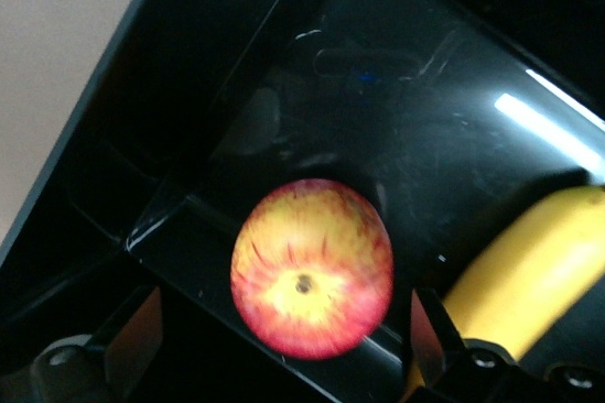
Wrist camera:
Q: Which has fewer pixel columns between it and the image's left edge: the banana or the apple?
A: the apple
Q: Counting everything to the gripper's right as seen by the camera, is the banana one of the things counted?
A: yes
